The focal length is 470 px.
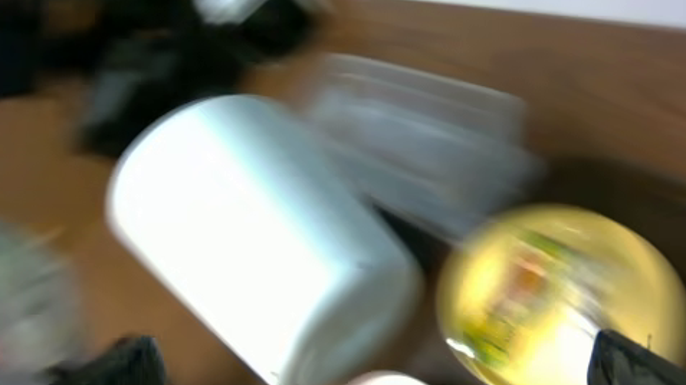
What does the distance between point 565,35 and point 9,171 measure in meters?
0.918

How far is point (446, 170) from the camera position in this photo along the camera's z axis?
1.840 feet

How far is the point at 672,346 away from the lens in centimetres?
33.7

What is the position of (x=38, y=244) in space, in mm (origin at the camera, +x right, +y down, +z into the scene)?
(-572, 99, 900)

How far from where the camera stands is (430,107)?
576 millimetres

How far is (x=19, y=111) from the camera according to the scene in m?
0.794

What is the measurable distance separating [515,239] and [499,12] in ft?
1.411

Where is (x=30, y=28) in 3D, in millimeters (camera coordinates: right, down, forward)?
(-162, -86, 251)

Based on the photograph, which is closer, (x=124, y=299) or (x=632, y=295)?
(x=632, y=295)

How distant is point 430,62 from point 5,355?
2.810 feet

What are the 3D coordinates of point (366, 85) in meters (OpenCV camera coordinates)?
(0.034, -0.151, 0.665)

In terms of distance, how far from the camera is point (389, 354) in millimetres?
455

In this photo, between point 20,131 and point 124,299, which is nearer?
point 124,299

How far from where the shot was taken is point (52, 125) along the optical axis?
0.833 m

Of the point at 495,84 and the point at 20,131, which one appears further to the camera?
the point at 20,131

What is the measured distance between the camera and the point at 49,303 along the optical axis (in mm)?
820

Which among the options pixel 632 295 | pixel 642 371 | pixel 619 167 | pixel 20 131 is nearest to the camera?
pixel 642 371

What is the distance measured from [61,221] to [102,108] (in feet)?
2.667

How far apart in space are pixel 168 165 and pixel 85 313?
713mm

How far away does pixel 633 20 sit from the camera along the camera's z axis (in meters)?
0.569

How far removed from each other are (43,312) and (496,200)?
0.772 m

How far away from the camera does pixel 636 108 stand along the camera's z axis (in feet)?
1.619

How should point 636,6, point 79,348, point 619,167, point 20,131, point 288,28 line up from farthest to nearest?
point 20,131 → point 79,348 → point 636,6 → point 619,167 → point 288,28
